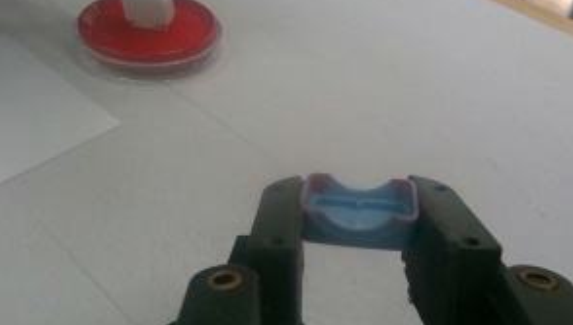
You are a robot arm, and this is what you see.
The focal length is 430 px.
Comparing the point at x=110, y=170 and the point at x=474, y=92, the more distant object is the point at x=474, y=92.
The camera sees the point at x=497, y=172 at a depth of 21 centimetres.
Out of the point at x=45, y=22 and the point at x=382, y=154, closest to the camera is the point at x=382, y=154.
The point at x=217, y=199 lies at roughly 18 centimetres from the camera.
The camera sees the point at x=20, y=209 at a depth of 17 centimetres.
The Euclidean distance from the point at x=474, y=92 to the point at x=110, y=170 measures 22 centimetres.
